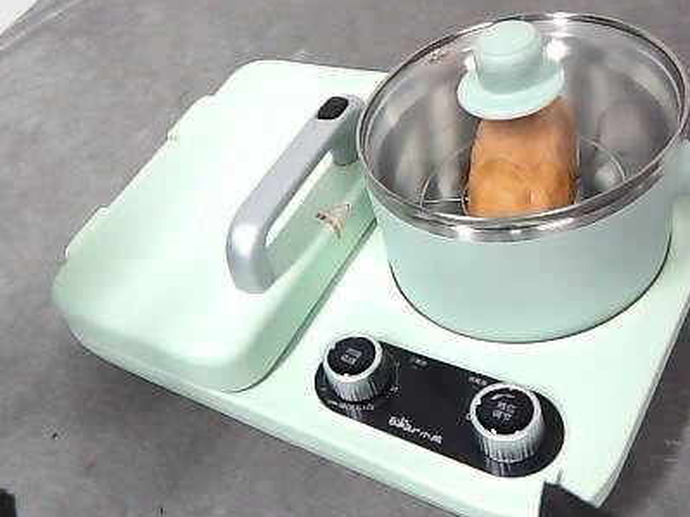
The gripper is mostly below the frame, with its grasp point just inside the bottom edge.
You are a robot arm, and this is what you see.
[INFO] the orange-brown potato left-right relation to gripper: right
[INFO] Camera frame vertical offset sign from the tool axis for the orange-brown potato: up
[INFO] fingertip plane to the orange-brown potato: 11 in
